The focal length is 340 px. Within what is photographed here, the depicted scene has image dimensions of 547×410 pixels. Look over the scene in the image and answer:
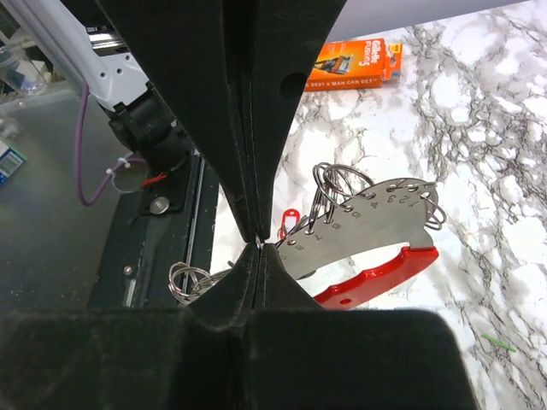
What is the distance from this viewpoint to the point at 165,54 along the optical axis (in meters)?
0.071

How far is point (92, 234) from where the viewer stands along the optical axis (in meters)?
0.493

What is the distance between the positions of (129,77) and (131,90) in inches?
0.62

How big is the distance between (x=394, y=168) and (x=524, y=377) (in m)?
0.258

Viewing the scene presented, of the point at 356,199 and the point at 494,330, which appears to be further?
the point at 494,330

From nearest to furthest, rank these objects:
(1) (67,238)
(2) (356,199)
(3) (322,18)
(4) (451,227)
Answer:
1. (3) (322,18)
2. (2) (356,199)
3. (4) (451,227)
4. (1) (67,238)

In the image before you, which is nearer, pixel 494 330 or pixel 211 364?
pixel 211 364

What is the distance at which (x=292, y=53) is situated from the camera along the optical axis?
81 millimetres

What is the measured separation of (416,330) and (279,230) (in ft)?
1.296

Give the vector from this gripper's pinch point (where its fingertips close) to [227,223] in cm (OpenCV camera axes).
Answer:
(-5.9, 0.3, 30.4)

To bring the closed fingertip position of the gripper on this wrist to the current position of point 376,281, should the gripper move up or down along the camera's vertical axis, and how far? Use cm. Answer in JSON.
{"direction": "down", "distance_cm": 2.1}

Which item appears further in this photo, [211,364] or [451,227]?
[451,227]

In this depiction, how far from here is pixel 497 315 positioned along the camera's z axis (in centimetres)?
31.9

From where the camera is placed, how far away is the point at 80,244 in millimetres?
486

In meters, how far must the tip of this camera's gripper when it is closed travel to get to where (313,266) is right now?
0.031

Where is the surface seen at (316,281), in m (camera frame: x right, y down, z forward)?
(0.046, 0.084, 0.379)

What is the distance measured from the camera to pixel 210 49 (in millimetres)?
73

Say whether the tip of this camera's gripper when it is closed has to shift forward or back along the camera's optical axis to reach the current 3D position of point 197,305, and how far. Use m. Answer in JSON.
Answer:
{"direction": "back", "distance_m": 0.068}

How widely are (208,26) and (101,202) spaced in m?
0.528

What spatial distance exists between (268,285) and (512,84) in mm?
552

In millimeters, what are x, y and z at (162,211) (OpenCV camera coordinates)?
(-162, 7, 482)

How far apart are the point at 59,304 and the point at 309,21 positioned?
1.620 ft

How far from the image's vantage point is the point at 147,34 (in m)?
0.065

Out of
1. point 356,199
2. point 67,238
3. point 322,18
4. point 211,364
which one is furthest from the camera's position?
point 67,238

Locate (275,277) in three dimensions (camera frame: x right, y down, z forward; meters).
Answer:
(0.000, 0.021, 0.101)

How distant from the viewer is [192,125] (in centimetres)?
9.3

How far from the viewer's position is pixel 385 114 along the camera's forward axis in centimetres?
50.1
